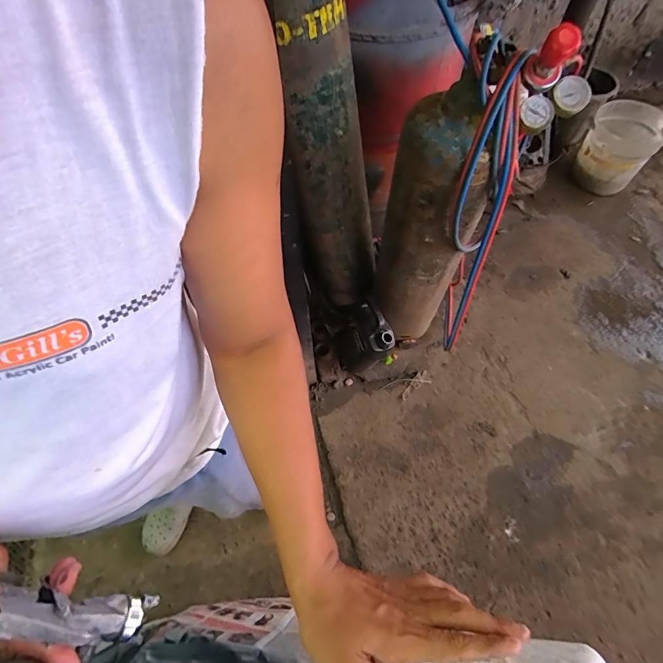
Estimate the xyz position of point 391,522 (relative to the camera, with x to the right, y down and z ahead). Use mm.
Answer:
(193, 610, 1239)

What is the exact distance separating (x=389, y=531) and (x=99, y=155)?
4.265ft

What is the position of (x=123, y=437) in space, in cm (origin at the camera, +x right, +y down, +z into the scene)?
(-17.6, 8.9, 32.8)

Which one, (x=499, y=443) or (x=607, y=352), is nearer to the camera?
(x=499, y=443)

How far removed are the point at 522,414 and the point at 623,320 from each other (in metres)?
0.613

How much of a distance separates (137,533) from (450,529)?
968 mm

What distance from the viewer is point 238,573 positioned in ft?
3.882

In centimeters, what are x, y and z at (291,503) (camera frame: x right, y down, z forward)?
(-3.7, 16.0, 36.1)

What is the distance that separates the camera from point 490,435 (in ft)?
4.443

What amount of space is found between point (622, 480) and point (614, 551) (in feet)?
0.730

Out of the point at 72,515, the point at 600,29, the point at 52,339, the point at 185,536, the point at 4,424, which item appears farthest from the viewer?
the point at 600,29

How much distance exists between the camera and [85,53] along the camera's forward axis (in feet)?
0.536

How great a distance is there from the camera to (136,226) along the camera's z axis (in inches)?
8.14

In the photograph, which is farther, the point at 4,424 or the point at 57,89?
the point at 4,424

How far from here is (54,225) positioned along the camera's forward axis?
18.2cm

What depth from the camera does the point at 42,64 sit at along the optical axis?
0.509 feet

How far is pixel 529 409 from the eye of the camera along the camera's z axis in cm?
139.5

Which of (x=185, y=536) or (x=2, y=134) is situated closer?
(x=2, y=134)

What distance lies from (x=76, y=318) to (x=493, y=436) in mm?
1390

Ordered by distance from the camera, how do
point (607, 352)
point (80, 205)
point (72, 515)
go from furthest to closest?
point (607, 352), point (72, 515), point (80, 205)

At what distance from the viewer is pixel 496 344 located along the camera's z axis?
1519 millimetres

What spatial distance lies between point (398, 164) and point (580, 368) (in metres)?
1.082

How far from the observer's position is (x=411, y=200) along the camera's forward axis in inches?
37.40
